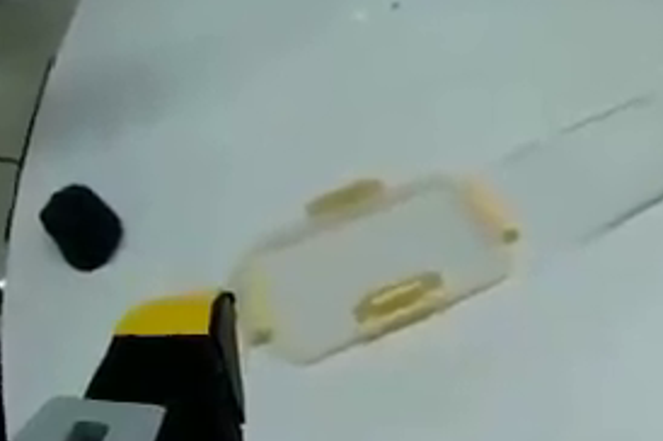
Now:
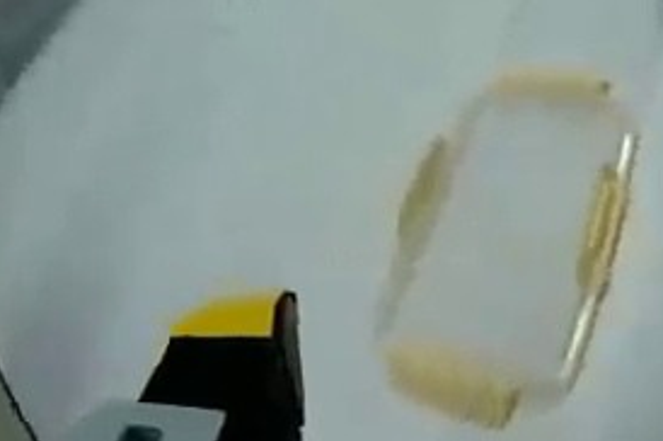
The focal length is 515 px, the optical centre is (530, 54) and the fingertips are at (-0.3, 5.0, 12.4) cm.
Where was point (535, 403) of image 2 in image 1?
[282, 355]
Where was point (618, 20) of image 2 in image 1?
[578, 203]
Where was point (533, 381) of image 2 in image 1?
[290, 342]
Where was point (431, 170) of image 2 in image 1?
[355, 195]
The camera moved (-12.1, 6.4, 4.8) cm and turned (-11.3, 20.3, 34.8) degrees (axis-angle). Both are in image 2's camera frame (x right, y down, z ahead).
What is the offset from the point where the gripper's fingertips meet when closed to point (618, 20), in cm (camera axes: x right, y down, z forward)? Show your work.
Same point in image 1: (578, 203)
Lens distortion: small
Without the rotation = (578, 203) rotated by (11.3, -20.3, -34.8) degrees = (450, 105)
Disparity in x = 450 − 618 = -168 px
Pixels from centre = 450 − 530 = -80 px
Depth = (focal length × move right − pixels from centre × move ahead) ÷ disparity = (515 × (-12.1) − (-80) × 4.8) ÷ (-168) = (-6231.5 − (-384)) ÷ (-168) = -5847.5 ÷ (-168) = 34.8 cm
Right of the camera = (x − centre x) × depth ÷ focal length = (618 − 530) × 34.8 ÷ 515 = 5.9 cm
Down from the camera = (y − centre y) × depth ÷ focal length = (20 − 54) × 34.8 ÷ 515 = -2.3 cm
From the fingertips = (right, down, depth) − fingertips = (5.9, -2.3, 34.8) − (-0.3, 5.0, 12.4) = (6.2, -7.3, 22.4) cm
Between the fingers? no
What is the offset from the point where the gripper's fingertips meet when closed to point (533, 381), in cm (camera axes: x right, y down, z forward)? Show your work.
Same point in image 1: (290, 342)
Lens distortion: large, but it mostly cancels out here
Without the rotation = (290, 342) rotated by (11.3, -20.3, -34.8) degrees = (290, 403)
Disparity in x = 290 − 533 = -243 px
Pixels from centre = 290 − 530 = -240 px
Depth = (focal length × move right − pixels from centre × move ahead) ÷ disparity = (515 × (-12.1) − (-240) × 4.8) ÷ (-243) = (-6231.5 − (-1152)) ÷ (-243) = -5079.5 ÷ (-243) = 20.9 cm
Right of the camera ≈ 0.1 cm
Down from the camera ≈ 15.5 cm
From the fingertips = (right, down, depth) − fingertips = (0.1, 15.5, 20.9) − (-0.3, 5.0, 12.4) = (0.4, 10.5, 8.5) cm
Between the fingers? no
